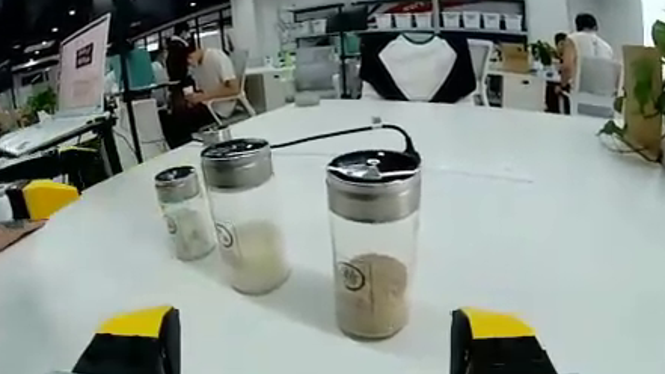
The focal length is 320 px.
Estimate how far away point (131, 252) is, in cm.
31.2
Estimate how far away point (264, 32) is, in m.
5.743
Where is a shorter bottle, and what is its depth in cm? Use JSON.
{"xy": [239, 174], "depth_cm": 21.4}
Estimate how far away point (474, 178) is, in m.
0.422
